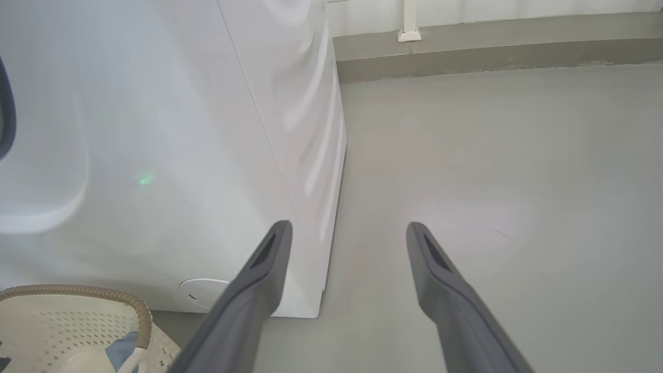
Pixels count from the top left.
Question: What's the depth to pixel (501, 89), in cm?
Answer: 75.4 centimetres

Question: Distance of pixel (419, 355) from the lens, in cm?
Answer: 33.5 centimetres

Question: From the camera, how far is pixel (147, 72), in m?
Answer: 0.161 metres

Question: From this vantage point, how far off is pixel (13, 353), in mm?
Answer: 363 millimetres

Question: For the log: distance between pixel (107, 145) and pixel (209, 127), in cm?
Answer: 7.9 centimetres

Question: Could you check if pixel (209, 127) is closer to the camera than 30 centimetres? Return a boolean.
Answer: true

